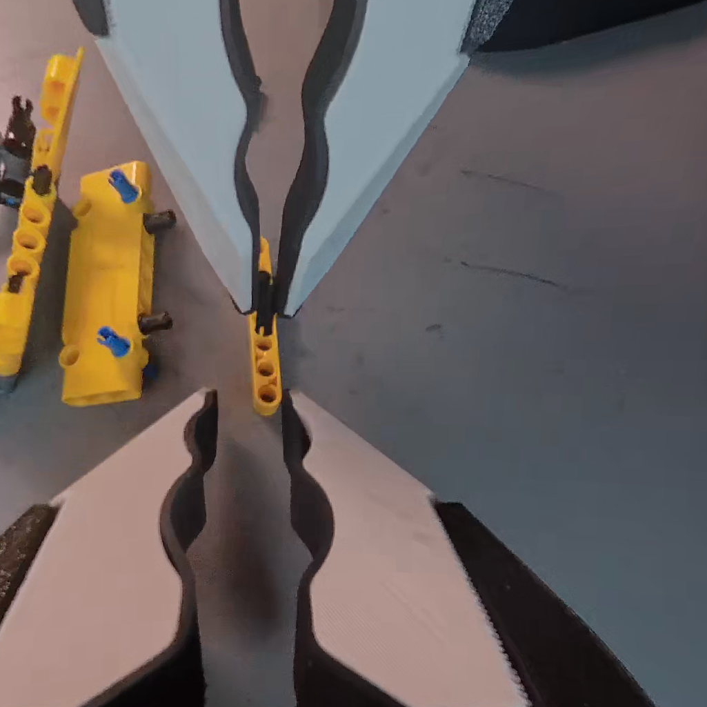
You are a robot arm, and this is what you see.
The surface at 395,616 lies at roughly 2.9 in from the camera.
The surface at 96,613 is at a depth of 2.6 in.
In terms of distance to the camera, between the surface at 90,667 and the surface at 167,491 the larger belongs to the surface at 167,491.
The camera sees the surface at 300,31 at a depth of 9.0 in.
